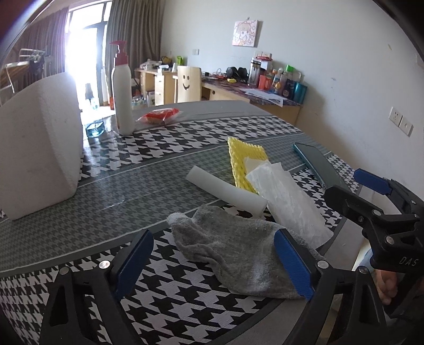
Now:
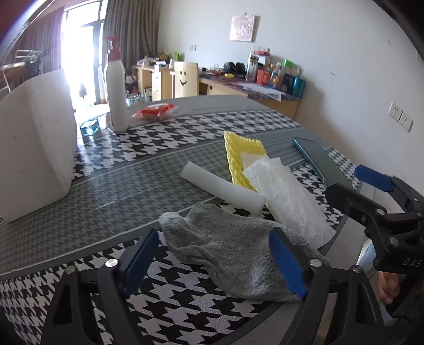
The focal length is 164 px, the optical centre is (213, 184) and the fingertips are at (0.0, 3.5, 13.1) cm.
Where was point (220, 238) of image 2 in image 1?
[224, 238]
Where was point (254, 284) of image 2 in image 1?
[255, 281]
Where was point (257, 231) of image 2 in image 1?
[259, 232]
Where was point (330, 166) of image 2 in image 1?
[329, 171]
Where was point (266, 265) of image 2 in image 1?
[268, 263]
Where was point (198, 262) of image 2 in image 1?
[203, 260]
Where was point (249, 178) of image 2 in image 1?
[251, 182]
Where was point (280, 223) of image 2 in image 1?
[280, 224]
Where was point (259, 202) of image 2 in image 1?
[261, 204]
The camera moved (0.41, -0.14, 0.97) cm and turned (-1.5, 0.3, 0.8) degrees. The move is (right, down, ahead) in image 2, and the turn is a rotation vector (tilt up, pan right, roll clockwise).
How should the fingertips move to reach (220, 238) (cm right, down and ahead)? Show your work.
Same point in image 1: (224, 238)
Lens distortion: small
Without the rotation = (224, 238) rotated by (1.5, -0.3, -0.8) degrees = (224, 233)
Disparity in y = 233 - 238 = -5 px, too small to triangulate
Depth by eye ≈ 14.1 cm
Right of the camera ≈ 0.6 cm
Down from the camera ≈ 4.8 cm
Offset = (right, down, depth) - fingertips = (0.6, 4.8, 14.1) - (0.0, 3.5, 13.1) = (0.6, 1.3, 1.0) cm
Between the fingers? maybe
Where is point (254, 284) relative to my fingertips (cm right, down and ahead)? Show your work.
Same point in image 1: (255, 281)
Lens distortion: too large to triangulate
Depth by eye ≈ 11.3 cm
Right of the camera ≈ 3.3 cm
Down from the camera ≈ 8.1 cm
Offset = (right, down, depth) - fingertips = (3.3, 8.1, 11.3) - (0.0, 3.5, 13.1) = (3.3, 4.6, -1.8) cm
Between the fingers? no
